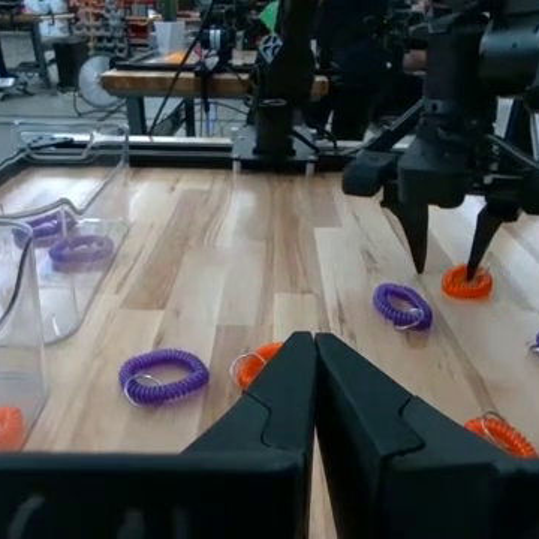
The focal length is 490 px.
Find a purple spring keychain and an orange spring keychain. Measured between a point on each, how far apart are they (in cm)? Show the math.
Purple spring keychain: pixel (147, 396), depth ≈ 29.3 cm
Orange spring keychain: pixel (509, 434), depth ≈ 26.9 cm
Offset across the image ≈ 20.9 cm
Depth offset = 29.3 - 26.9 = 2.4 cm
Distance = √(offset across the image² + depth offset²) = √(20.9² + 2.4²) = 21.0 cm
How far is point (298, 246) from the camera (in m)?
0.495
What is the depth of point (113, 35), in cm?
361.7
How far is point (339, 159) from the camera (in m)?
0.707
